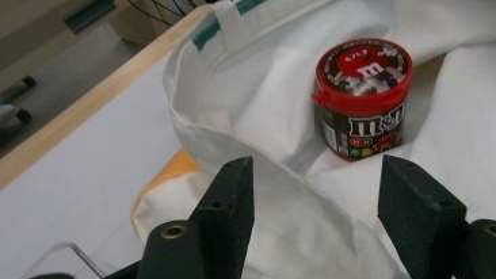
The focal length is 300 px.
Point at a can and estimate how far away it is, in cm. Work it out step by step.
Position in the image: (363, 71)
Opposite edges: (315, 92), (405, 106)
Span in the image = √((405 − 315)² + (106 − 92)²) = 91 px
True span ≈ 6.2 cm
Distance = focal length × true span / span in the image = 300 × 6.2 / 91 = 20.4 cm
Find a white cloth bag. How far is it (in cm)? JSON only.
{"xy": [487, 129], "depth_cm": 19.2}
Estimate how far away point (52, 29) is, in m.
1.107
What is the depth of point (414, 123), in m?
0.244
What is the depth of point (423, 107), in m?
0.251
